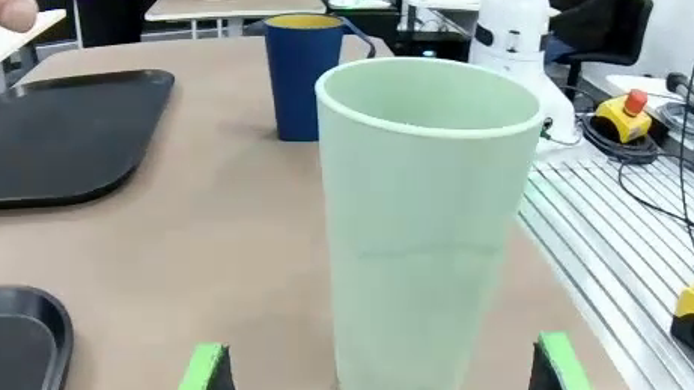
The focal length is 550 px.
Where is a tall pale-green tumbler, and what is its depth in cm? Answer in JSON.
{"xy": [428, 145], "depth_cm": 16.8}
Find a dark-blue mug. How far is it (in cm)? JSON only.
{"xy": [303, 41], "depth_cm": 47.3}
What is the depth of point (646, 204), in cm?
75.7
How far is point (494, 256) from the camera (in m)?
0.206
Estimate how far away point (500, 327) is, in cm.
31.6
